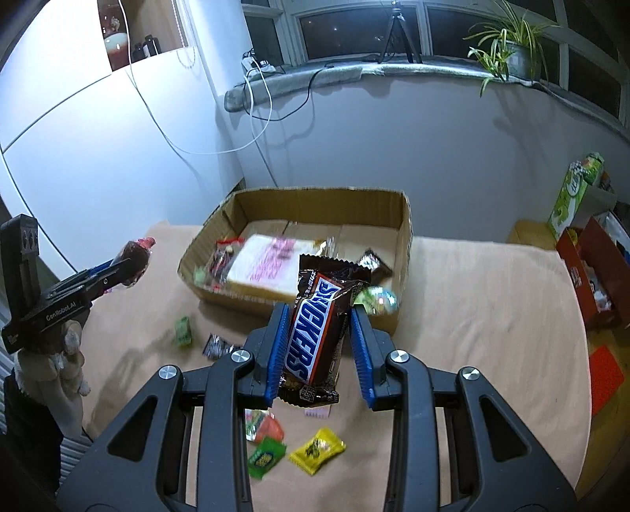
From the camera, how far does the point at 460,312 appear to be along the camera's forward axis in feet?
0.740

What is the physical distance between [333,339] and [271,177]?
772 mm

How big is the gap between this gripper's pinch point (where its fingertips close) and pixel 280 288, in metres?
0.123

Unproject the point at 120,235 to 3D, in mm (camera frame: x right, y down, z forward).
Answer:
(-438, -30, 412)

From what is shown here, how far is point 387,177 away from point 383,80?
286 mm

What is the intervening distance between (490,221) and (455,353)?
647 millimetres

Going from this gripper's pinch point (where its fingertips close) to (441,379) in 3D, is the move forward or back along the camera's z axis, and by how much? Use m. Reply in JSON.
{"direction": "back", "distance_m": 0.063}

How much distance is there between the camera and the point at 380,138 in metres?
0.592

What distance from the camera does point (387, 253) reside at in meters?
0.294

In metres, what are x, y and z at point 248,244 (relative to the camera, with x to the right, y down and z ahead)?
(-0.087, -0.006, 0.302)

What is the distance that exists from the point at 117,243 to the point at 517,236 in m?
1.110

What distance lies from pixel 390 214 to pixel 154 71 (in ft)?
2.148

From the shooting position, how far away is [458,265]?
10.49 inches

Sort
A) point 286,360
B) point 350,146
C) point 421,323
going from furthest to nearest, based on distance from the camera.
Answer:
point 350,146, point 421,323, point 286,360

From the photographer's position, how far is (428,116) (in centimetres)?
50.1

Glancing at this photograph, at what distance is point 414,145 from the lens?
22.59 inches

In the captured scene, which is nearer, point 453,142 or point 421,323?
point 421,323

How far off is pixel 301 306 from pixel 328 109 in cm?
61.3

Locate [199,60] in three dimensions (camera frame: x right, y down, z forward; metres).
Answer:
(-0.357, -0.570, 0.504)

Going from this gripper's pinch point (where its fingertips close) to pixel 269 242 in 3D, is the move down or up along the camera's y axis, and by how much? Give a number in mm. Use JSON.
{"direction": "up", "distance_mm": 45}

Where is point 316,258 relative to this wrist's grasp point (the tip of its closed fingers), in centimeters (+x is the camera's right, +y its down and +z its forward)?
(-0.1, -3.1, 0.3)

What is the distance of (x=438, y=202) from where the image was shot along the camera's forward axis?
66.8 cm

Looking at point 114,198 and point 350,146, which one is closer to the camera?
point 114,198

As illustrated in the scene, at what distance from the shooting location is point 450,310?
230 millimetres

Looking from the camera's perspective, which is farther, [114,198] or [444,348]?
[114,198]

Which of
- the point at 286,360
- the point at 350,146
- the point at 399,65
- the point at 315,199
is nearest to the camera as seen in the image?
the point at 286,360

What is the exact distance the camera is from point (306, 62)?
1072mm
